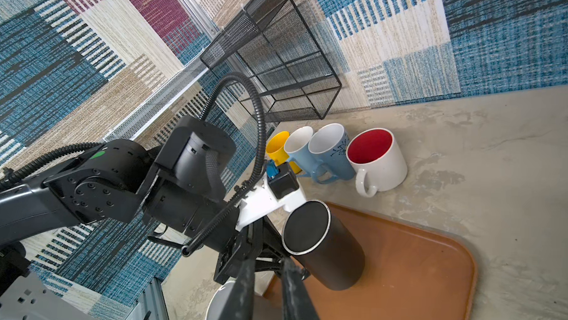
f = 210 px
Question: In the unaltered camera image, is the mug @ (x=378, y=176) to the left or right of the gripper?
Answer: right

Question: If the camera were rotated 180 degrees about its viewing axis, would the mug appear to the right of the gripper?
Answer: no

